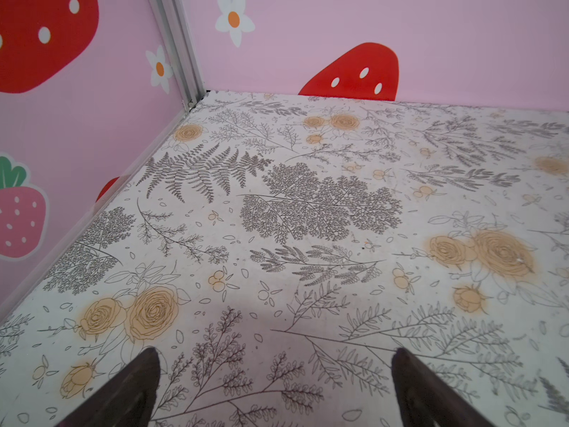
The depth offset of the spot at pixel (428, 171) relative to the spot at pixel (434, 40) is -8 cm.
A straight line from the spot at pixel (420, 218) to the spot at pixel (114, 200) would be 31 cm long.
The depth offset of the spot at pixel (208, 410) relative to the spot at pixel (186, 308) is -4 cm.
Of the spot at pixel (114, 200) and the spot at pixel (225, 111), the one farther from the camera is the spot at pixel (225, 111).
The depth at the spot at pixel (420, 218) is 22 cm.
